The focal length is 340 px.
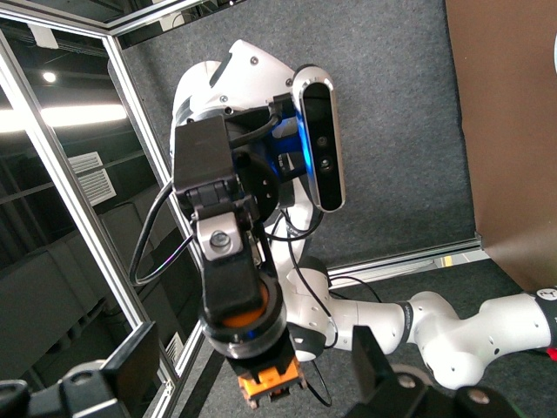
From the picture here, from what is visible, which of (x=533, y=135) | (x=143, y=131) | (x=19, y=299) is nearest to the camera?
(x=533, y=135)

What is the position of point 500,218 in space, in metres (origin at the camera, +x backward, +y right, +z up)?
(-1.113, 0.734, -0.025)

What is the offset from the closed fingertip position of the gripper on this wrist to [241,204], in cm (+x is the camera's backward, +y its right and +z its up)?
(-0.1, -0.8, 6.3)

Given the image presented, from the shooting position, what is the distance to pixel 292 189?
0.36 metres

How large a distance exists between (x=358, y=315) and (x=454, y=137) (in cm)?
90.4

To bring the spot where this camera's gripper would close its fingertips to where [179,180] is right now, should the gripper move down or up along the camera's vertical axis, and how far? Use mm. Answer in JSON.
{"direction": "up", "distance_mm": 74}

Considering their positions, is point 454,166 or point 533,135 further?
point 454,166

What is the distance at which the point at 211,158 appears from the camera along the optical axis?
0.17 meters

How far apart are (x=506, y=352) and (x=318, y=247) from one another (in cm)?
93.4

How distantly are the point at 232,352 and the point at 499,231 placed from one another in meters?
1.27

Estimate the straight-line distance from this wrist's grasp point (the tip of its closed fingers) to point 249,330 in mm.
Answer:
26

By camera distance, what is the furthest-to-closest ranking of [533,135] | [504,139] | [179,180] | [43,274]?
[43,274], [504,139], [533,135], [179,180]

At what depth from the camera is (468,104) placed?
3.759ft

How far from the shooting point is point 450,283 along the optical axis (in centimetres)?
129.2

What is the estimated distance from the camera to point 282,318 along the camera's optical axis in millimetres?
152

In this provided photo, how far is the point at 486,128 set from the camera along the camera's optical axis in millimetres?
1065

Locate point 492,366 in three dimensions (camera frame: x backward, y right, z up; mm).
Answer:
(-889, 563, -415)

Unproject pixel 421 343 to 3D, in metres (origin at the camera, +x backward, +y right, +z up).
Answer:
(-0.730, 0.308, -0.290)

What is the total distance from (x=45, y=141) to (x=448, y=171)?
1353mm

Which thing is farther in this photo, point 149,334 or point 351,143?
point 351,143

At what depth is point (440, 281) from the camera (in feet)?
4.33

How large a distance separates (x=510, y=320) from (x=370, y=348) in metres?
0.73

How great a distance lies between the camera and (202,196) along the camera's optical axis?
16.0cm

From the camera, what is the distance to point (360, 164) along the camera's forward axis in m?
1.40

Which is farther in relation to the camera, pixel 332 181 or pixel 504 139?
pixel 504 139

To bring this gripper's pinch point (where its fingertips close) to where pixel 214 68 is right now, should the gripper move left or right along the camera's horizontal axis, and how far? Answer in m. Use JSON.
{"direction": "left", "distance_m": 0.047}

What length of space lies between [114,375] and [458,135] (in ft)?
4.70
